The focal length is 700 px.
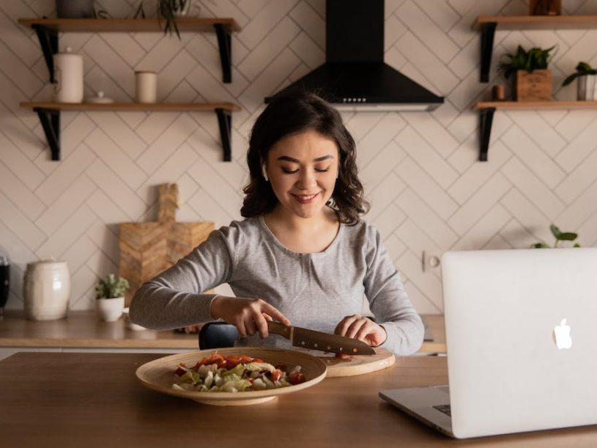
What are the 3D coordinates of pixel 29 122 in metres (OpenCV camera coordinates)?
(-1.15, -0.43, 3.02)

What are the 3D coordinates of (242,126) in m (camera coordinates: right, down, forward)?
(-0.23, -0.41, 2.96)

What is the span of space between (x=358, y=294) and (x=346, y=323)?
0.50 m

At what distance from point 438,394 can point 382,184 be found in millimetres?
1842

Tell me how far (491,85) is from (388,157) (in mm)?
520

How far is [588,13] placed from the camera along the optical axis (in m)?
2.82

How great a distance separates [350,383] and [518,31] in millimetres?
2086

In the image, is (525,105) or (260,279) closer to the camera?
(260,279)

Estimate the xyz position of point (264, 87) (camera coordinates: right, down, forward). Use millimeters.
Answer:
(-141, -573, 2945)

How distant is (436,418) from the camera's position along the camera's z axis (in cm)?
102

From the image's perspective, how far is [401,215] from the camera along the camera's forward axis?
2.95 metres

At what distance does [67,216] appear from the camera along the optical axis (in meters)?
3.03

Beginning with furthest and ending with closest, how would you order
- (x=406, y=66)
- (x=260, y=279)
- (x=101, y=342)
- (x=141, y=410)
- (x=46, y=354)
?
(x=406, y=66)
(x=101, y=342)
(x=260, y=279)
(x=46, y=354)
(x=141, y=410)

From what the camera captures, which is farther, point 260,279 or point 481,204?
point 481,204

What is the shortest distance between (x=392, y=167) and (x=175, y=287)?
144 centimetres

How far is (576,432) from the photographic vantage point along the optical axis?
3.29 feet

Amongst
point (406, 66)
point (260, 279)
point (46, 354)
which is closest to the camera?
point (46, 354)

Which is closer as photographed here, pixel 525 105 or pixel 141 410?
pixel 141 410

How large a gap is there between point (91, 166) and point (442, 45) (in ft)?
5.14

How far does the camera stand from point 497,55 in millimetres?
2874

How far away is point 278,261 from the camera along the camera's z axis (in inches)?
73.7

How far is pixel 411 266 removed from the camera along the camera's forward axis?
116 inches

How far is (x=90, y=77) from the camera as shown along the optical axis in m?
3.00
